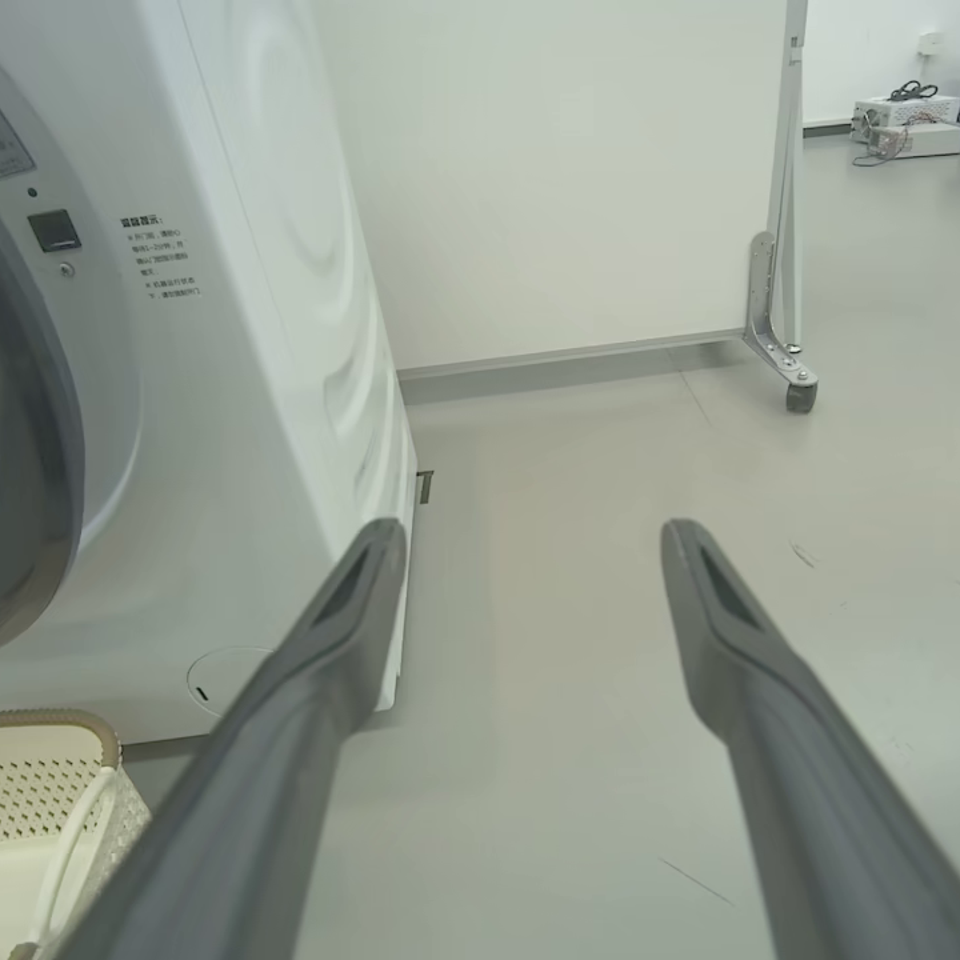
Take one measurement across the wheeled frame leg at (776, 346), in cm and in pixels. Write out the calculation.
True span ≈ 25.7 cm
Edges: (750, 260), (797, 413)
Span in pixels = √((797 − 750)² + (413 − 260)²) = 160 px
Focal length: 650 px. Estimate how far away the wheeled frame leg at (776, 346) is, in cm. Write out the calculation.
Distance = focal length × true span ÷ span in pixels = 650 × 25.7 ÷ 160 = 104.4 cm
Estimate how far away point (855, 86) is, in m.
2.691
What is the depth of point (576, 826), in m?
0.526
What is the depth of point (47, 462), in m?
0.345
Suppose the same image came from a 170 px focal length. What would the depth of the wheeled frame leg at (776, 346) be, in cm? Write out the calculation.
Distance = focal length × true span ÷ span in pixels = 170 × 25.7 ÷ 160 = 27.3 cm
